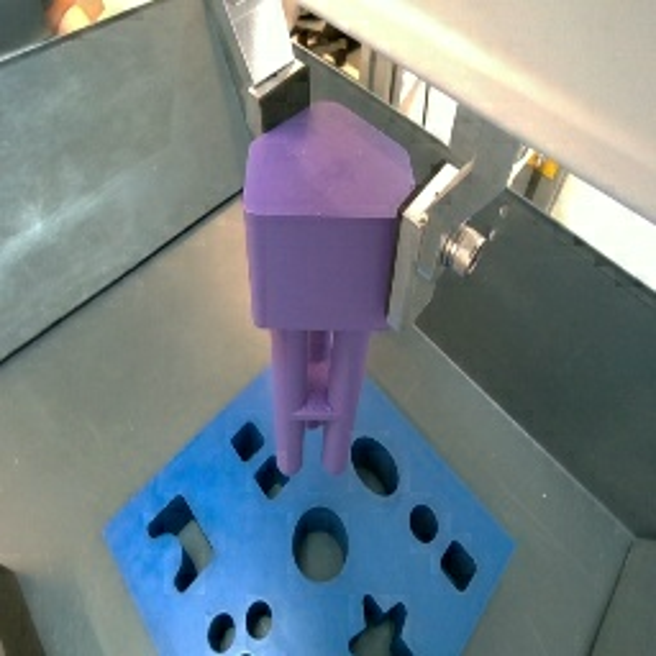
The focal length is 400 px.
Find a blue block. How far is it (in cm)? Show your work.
Location: (421, 552)
Edge pixels: (119, 513), (488, 513)
Size in the image = 488 - 119 = 369 px
Real size ~ 29.0 cm
Depth = focal length * real size / size in the image = 400 * 29.0 / 369 = 31.4 cm
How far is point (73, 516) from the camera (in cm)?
35.6
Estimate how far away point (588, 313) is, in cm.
31.9
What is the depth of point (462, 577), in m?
0.317
